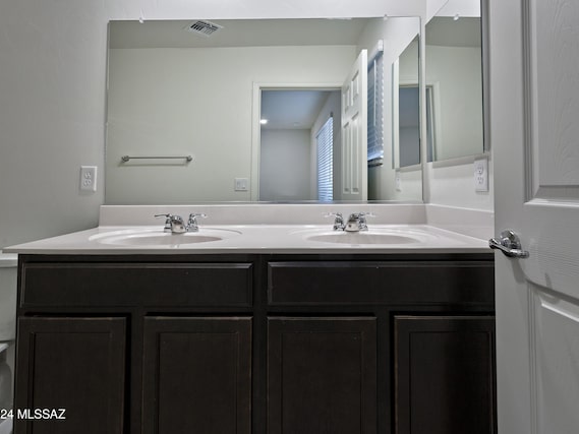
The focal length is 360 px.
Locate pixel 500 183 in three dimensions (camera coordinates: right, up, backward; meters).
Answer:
(0.50, 0.08, -0.84)

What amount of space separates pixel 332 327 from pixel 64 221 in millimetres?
1322

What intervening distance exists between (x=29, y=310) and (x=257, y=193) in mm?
959

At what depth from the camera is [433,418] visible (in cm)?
100

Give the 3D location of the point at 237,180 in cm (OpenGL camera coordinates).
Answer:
(-24, 17, -171)

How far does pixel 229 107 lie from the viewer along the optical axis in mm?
1710

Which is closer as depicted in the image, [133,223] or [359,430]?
[359,430]

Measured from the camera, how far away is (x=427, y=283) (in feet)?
3.40

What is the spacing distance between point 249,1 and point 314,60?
43cm

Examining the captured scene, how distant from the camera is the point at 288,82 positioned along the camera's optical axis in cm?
170

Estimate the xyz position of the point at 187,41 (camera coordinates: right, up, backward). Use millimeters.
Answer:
(-481, 835, -1720)

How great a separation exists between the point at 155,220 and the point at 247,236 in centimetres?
59

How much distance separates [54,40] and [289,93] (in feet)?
3.49

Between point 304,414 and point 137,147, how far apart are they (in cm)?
136

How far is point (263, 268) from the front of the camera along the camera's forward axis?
107 cm

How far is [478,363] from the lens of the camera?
1000 mm

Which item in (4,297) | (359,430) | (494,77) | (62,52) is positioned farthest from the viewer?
(62,52)

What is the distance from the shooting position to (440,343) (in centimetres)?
101

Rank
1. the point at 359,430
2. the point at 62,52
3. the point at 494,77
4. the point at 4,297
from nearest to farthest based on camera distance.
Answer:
1. the point at 494,77
2. the point at 359,430
3. the point at 4,297
4. the point at 62,52

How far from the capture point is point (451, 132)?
55.8 inches

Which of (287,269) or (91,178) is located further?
(91,178)

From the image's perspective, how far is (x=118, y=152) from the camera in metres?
1.72

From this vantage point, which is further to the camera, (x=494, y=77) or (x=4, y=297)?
(x=4, y=297)
